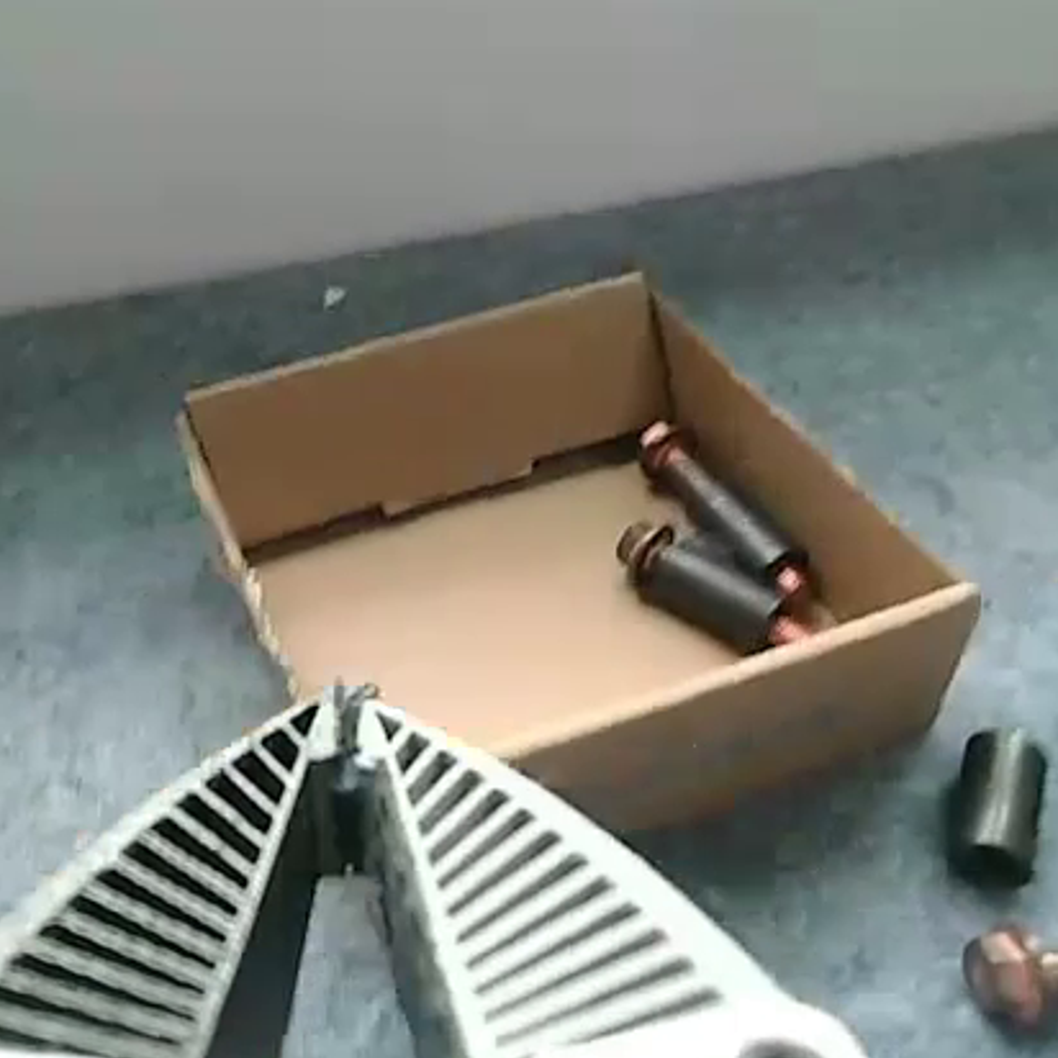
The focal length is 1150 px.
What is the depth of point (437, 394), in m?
0.35
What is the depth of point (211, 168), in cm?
46.0
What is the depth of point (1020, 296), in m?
0.43
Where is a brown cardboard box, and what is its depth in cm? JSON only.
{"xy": [419, 496], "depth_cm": 36.2}
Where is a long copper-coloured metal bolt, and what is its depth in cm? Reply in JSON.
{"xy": [1018, 979], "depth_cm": 23.2}
